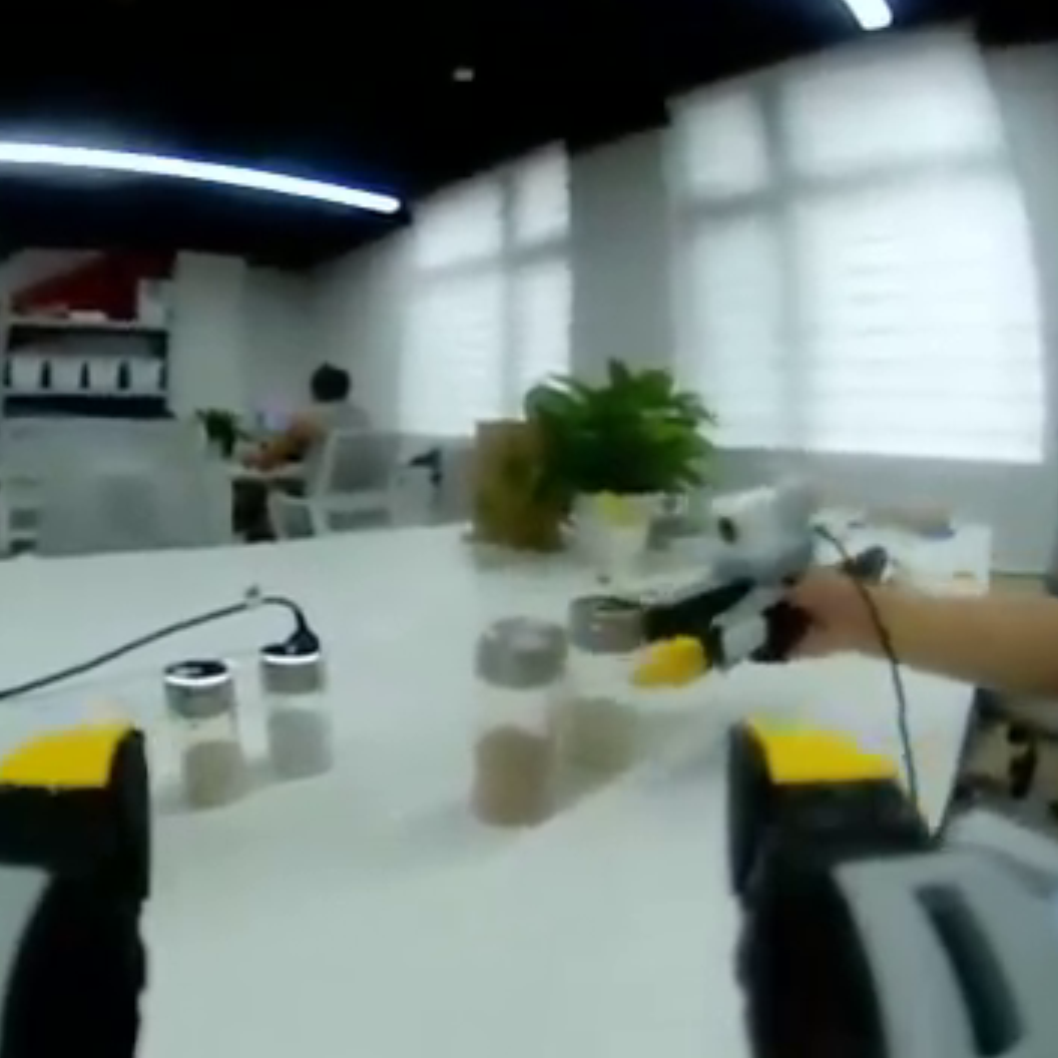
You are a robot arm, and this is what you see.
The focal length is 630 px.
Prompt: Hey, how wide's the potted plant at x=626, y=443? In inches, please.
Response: Close to 12.3 inches.

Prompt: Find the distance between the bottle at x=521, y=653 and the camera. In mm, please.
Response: Somewhere near 336 millimeters.

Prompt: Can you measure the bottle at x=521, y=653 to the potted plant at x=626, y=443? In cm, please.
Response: Around 77.9 centimeters.

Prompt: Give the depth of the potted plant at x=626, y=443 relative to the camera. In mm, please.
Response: Around 1052 millimeters.

